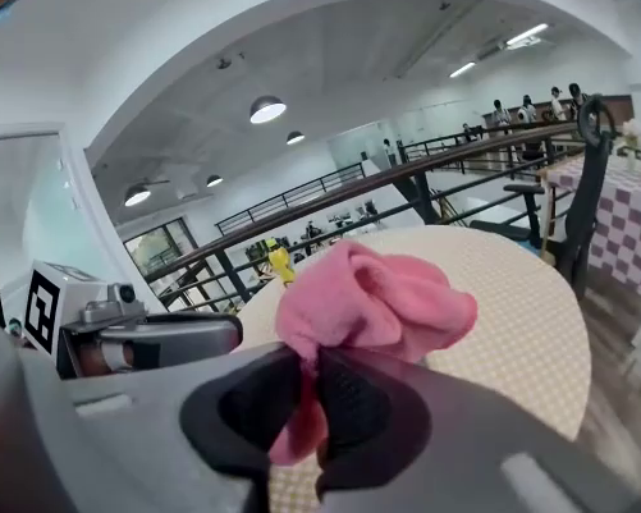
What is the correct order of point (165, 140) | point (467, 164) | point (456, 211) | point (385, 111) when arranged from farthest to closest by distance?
point (385, 111), point (456, 211), point (467, 164), point (165, 140)

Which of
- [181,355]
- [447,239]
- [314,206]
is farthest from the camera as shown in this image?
[314,206]

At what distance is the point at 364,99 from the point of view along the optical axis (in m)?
4.88

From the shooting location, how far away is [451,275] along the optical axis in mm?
451

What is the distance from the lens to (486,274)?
15.54 inches

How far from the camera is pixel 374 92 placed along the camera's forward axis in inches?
187.05

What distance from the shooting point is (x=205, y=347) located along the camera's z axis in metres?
0.11

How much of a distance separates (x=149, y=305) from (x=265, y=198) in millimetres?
5838

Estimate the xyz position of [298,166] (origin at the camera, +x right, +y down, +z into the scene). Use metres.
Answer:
(-0.738, -3.071, 6.151)

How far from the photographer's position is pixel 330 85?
14.178 ft

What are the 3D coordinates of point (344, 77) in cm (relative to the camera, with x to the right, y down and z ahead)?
(72.5, -498.8, 410.5)

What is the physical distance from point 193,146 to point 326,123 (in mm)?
4040

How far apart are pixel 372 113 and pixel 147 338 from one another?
708.5 cm

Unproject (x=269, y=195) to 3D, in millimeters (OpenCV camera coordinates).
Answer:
(-1805, -2162, 6428)

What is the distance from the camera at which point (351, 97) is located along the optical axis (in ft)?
15.94

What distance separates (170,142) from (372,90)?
5.94 m

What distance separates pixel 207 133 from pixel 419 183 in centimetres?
523.5

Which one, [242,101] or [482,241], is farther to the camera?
[242,101]

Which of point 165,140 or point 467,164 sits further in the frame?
point 467,164

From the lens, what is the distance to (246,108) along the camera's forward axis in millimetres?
3829

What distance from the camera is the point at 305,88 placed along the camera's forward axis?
13.545ft

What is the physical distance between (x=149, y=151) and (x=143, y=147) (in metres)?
0.22

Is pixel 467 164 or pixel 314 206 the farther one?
pixel 467 164
